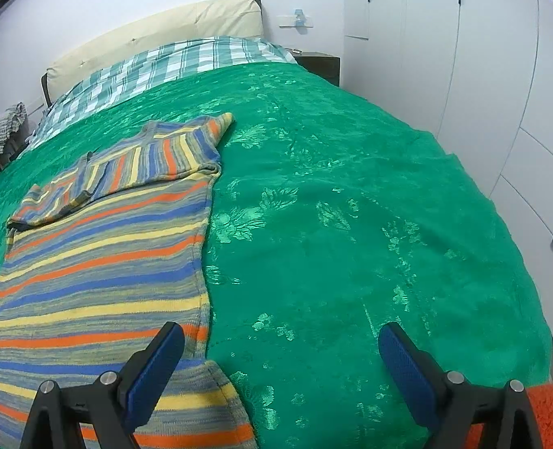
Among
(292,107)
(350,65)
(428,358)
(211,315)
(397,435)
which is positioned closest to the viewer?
(428,358)

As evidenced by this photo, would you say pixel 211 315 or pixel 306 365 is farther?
pixel 211 315

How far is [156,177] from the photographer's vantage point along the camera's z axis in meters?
0.28

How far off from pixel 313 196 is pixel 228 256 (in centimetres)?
9.7

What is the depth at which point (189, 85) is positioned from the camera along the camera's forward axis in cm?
73.7

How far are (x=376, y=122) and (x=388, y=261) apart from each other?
0.28 meters

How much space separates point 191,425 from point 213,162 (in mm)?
265

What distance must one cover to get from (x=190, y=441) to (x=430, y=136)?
47.1cm

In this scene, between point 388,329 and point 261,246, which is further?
point 261,246

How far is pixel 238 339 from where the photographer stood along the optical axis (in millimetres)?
146

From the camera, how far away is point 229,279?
0.591 feet

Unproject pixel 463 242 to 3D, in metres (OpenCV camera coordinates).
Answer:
(0.171, 0.011, 0.183)

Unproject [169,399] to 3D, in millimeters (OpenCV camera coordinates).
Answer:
(-67, 105, 115)

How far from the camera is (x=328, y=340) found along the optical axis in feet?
0.46

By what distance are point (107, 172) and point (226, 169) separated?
20.6 centimetres

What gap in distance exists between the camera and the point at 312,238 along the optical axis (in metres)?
0.20

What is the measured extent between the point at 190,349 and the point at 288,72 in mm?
803

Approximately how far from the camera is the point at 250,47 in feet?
4.02

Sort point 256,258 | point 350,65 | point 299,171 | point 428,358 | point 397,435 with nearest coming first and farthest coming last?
point 428,358
point 397,435
point 256,258
point 299,171
point 350,65

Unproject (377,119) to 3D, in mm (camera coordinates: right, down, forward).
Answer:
(168, -183, 373)

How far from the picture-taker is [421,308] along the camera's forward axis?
14.6cm

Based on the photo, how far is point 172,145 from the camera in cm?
34.5

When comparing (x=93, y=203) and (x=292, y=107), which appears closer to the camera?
(x=93, y=203)
